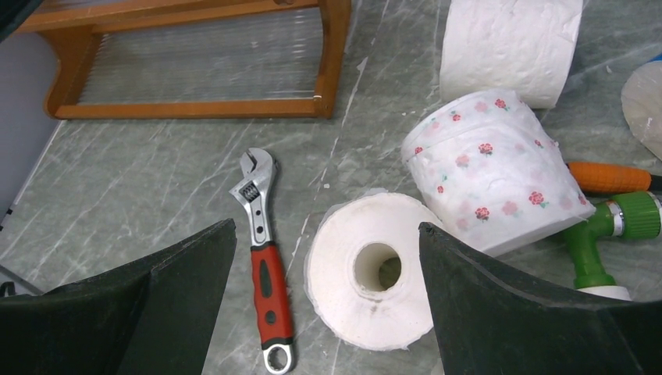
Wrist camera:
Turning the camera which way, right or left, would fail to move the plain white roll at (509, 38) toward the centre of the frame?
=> left
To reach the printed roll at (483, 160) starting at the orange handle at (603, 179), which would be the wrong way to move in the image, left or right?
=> right
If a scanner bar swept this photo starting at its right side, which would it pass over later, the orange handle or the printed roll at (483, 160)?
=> the printed roll
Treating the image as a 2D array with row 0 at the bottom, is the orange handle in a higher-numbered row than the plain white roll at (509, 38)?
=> no
